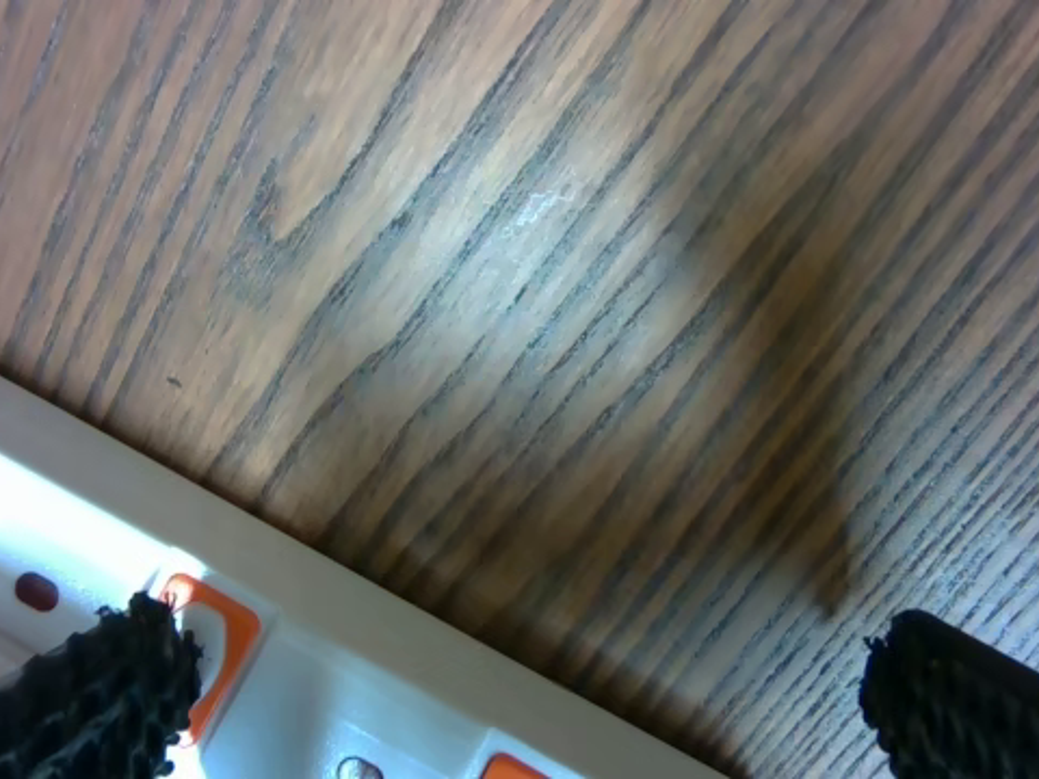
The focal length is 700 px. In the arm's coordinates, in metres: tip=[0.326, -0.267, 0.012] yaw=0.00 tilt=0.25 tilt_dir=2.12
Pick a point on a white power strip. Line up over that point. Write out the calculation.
White power strip: at (20, 509)
Going straight down, the gripper lands at: (561, 575)
Error right in the picture: about -0.079 m
Error up in the picture: about 0.014 m
Picture right, in the arm's axes = (cos(yaw), sin(yaw)) = (cos(0.00), sin(0.00)) = (1.000, 0.000)
Picture up, in the arm's axes = (-sin(yaw), cos(yaw)) = (0.000, 1.000)
Move = error right * picture right + error up * picture up = -0.079 * (1.000, 0.000) + 0.014 * (0.000, 1.000) = (-0.079, 0.014) m
New position = tip + move = (0.326, -0.267) + (-0.079, 0.014) = (0.247, -0.253) m
Distance to move = sqrt((-0.079)^2 + 0.014^2) = 0.080 m
Lined up to begin with (within 0.02 m)? 0.080 >= 0.02, so no
